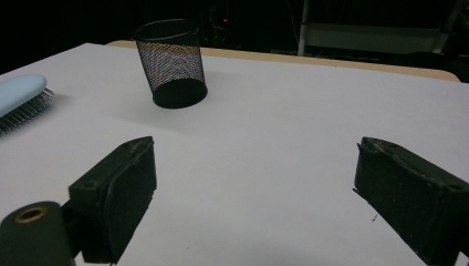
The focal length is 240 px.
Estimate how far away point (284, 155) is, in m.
0.25
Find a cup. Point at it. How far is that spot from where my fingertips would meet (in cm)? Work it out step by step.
Where the fingertips would meet: at (253, 146), depth ≈ 11.2 cm
Cup: at (166, 42), depth ≈ 28.1 cm
Forward = object depth - fingertip depth = 28.1 - 11.2 = 16.9 cm
Right of the fingertips ≈ -8.8 cm
Down from the fingertips ≈ -11.2 cm
Total distance = √(forward² + right² + down²) = √(16.9² + (-8.8)² + (-11.2)²) = 22.1 cm
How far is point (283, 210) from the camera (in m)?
0.20
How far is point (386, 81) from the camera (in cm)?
36.3
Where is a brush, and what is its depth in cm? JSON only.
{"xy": [27, 96], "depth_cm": 31.5}
